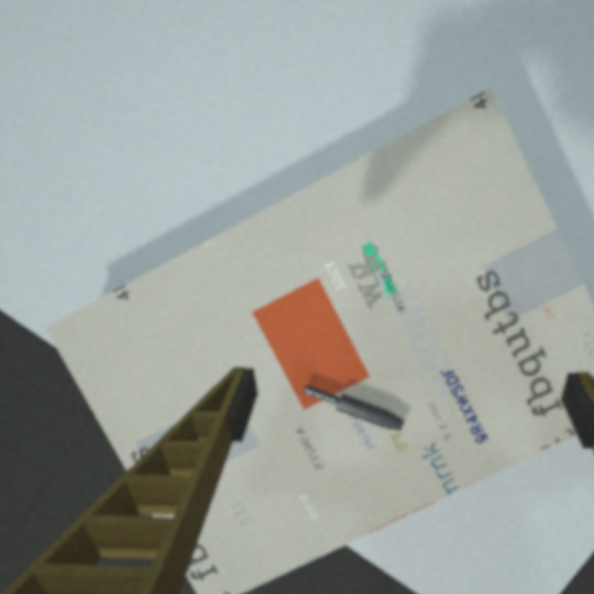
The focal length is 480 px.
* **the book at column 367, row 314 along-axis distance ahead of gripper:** 5.9 cm.
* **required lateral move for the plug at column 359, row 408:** Left.
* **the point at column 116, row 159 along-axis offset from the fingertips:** 11.0 cm.
